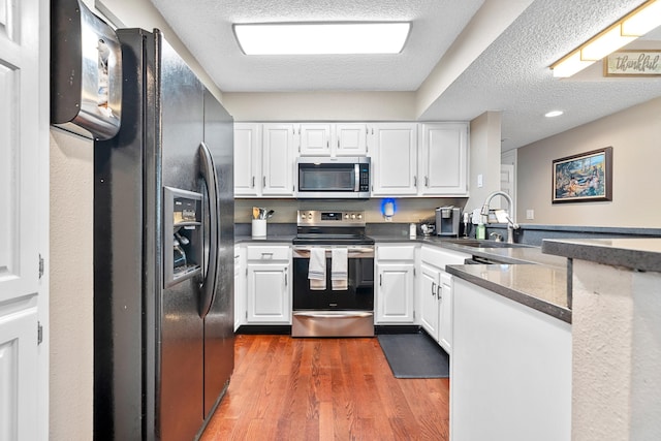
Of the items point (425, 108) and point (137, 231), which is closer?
point (137, 231)

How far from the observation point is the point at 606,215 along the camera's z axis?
3291mm

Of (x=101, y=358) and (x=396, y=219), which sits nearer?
(x=101, y=358)

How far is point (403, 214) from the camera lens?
3.59 metres

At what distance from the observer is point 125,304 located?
1093mm

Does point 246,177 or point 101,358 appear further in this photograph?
point 246,177

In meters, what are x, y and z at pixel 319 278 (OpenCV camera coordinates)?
(-0.10, 0.53, 2.87)

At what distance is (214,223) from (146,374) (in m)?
0.64

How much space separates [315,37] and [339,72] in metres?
0.62

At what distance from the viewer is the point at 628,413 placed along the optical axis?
1.50 ft

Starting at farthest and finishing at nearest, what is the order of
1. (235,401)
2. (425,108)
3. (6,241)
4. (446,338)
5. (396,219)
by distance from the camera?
(396,219) → (425,108) → (446,338) → (235,401) → (6,241)

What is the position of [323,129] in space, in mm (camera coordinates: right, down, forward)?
(-69, -932, 3240)

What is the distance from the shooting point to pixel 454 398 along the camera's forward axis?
42.7 inches

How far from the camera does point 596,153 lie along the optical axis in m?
3.38

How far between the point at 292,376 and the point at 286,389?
0.17 m

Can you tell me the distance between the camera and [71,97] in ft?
2.87

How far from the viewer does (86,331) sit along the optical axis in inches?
40.8

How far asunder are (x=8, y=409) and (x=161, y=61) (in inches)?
42.8

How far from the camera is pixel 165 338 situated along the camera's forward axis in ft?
3.75

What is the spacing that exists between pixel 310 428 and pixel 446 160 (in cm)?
266

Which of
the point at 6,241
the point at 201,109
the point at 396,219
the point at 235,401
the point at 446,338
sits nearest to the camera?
the point at 6,241

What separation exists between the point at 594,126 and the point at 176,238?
4.22m

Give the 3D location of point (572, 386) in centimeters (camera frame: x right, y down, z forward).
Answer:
(44, 30, 57)
